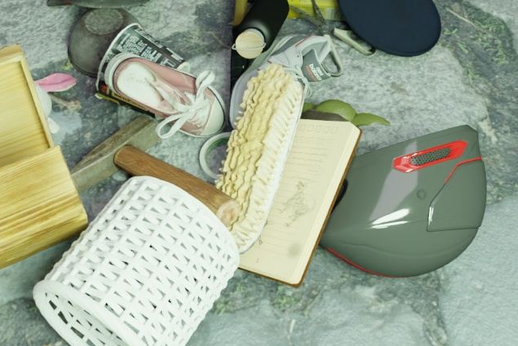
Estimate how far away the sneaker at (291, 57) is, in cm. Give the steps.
Opposite edges: (231, 96), (332, 44)
Actual span across the view ≈ 17.6 cm
Span in the image = √((332 - 231)² + (96 - 44)²) = 114 px
Focal length ≈ 740 px
Depth = focal length · actual span / span in the image = 740 · 17.6 / 114 = 114.2 cm
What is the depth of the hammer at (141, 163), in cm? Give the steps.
Opposite edges: (70, 170), (239, 209)
Actual span across the view ≈ 24.2 cm
Span in the image = √((239 - 70)² + (209 - 170)²) = 173 px
Depth = focal length · actual span / span in the image = 740 · 24.2 / 173 = 103.5 cm
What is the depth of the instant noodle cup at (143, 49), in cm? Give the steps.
Opposite edges: (151, 34), (101, 99)
Actual span across the view ≈ 13.0 cm
Span in the image = √((151 - 101)² + (99 - 34)²) = 82 px
Depth = focal length · actual span / span in the image = 740 · 13.0 / 82 = 117.3 cm
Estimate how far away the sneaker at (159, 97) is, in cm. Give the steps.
Opposite edges: (105, 82), (224, 109)
Actual span across the view ≈ 18.0 cm
Span in the image = √((224 - 105)² + (109 - 82)²) = 122 px
Depth = focal length · actual span / span in the image = 740 · 18.0 / 122 = 109.2 cm
